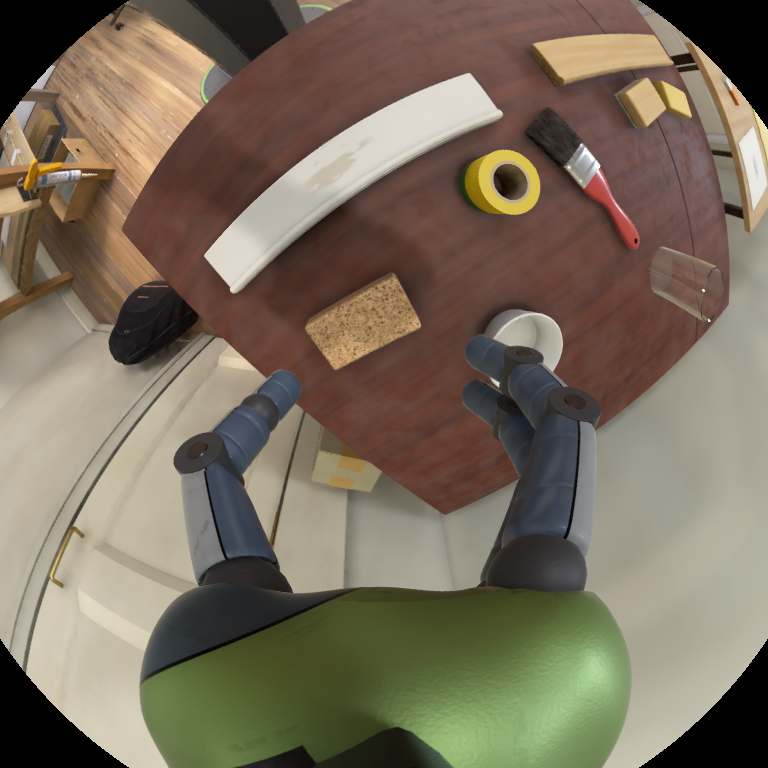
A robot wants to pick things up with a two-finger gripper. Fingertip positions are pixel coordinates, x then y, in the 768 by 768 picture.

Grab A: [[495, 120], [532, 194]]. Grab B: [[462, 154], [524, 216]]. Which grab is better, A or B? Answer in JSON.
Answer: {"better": "B", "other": "slips"}

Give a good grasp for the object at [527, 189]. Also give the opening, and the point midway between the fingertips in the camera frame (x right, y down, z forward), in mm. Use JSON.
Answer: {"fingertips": [[483, 146], [507, 223]], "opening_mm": 83, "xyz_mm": [108, -192, 204]}

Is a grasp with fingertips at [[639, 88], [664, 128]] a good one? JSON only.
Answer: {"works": false, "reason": "finger_hits_object"}

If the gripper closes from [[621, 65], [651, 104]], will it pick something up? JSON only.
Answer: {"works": false, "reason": "finger_hits_object"}

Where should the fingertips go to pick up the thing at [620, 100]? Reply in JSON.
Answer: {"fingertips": [[609, 86], [639, 136]]}

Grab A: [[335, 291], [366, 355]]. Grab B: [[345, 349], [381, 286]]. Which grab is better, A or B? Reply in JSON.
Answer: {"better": "A", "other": "too_narrow"}

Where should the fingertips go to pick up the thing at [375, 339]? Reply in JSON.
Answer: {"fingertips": [[335, 289], [375, 352]]}

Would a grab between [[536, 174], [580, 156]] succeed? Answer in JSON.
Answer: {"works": false, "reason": "finger_hits_object"}

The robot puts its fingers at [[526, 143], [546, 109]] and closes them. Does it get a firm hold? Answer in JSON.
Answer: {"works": false, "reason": "off_balance"}

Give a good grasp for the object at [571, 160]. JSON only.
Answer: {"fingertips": [[568, 194], [598, 156]]}

